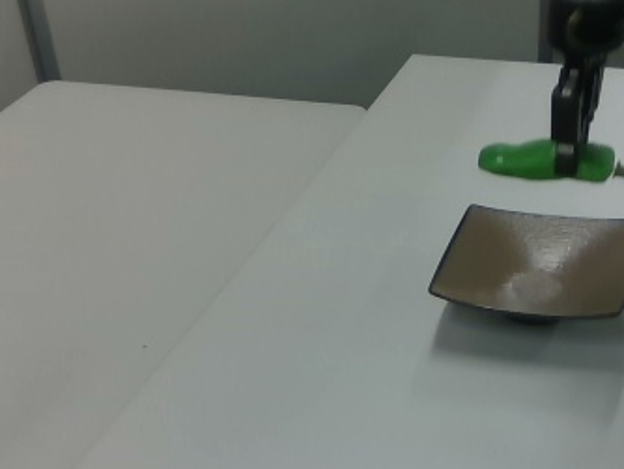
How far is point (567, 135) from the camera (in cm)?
112.8
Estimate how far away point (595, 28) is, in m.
1.080
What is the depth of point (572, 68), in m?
1.105
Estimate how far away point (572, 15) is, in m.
1.080
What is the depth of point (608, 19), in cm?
107.8
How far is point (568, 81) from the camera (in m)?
1.102
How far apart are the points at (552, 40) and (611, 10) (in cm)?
6.4
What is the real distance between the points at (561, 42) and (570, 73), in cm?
3.2
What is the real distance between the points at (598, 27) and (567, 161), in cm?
14.1
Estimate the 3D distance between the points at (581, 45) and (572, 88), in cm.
4.1
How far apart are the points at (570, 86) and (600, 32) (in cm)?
5.6
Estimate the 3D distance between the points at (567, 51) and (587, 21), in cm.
3.5
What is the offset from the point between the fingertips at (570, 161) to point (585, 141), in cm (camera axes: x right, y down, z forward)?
1.6, -2.2, 0.4
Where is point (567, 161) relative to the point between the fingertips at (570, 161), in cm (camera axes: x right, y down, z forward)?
-1.0, 0.6, -3.2
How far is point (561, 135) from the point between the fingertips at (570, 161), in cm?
7.0
